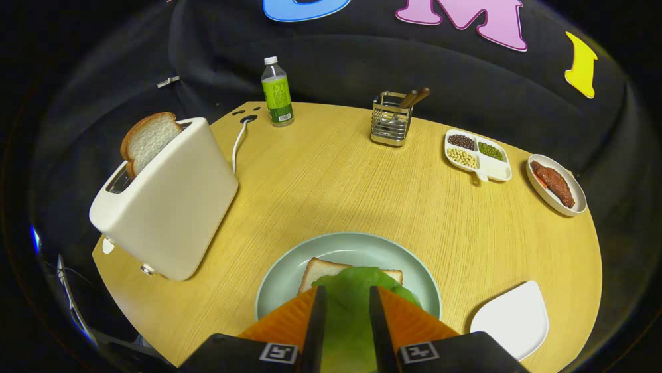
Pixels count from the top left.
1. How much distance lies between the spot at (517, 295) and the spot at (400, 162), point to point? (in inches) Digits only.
13.7
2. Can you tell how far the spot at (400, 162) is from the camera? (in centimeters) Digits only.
42.0
